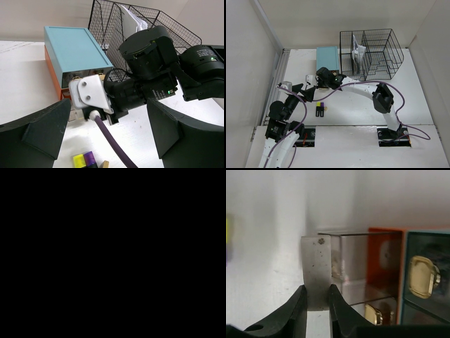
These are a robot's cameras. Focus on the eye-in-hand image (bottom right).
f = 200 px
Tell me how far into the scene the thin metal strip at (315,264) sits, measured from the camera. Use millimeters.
Somewhere near 142 millimeters.
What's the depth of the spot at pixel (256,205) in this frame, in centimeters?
The spot at pixel (256,205) sits about 22.0 centimeters away.
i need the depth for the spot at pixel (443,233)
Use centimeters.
It's roughly 17.7 centimeters from the lens.
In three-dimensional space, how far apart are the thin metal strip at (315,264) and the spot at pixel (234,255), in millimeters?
The distance is about 126 millimeters.
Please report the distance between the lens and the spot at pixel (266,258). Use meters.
Its depth is about 0.233 meters.
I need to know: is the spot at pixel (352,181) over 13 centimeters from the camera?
yes
